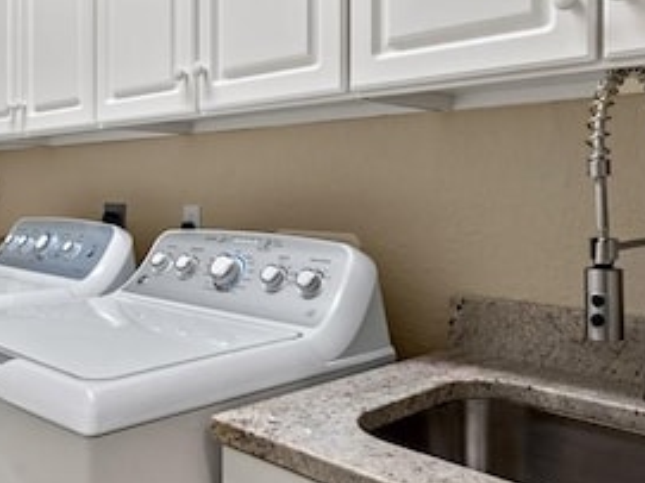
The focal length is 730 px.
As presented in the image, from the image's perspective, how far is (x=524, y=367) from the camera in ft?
4.47

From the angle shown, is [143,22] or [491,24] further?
[143,22]

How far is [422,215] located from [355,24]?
0.45 meters

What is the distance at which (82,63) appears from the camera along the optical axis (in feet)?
5.68

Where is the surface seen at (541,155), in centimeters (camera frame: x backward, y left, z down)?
(-139, -37, -16)

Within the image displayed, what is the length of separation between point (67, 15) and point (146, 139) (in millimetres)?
435

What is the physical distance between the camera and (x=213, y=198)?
1910 mm

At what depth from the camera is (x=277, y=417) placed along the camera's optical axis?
1019mm

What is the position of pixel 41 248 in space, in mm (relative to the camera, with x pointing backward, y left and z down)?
(-1956, 795, 22)

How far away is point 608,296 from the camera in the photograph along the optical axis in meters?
1.05

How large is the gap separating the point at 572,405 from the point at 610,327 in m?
0.20

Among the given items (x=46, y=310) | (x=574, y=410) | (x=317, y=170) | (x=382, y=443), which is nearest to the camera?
(x=382, y=443)

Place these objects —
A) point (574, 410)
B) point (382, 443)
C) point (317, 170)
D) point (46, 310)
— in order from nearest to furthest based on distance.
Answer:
point (382, 443) < point (574, 410) < point (46, 310) < point (317, 170)

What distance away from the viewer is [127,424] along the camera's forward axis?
0.93 metres

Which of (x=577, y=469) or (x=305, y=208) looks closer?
(x=577, y=469)

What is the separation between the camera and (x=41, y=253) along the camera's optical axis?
194 cm

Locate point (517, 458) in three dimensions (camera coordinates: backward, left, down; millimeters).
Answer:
(-1266, -296, 341)

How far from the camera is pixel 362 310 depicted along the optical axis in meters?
1.34

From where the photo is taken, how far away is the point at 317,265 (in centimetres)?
137

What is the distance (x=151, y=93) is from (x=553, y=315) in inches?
36.1

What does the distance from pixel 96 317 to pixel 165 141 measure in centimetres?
78

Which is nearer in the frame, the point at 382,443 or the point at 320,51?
the point at 382,443

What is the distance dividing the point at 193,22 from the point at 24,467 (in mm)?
929
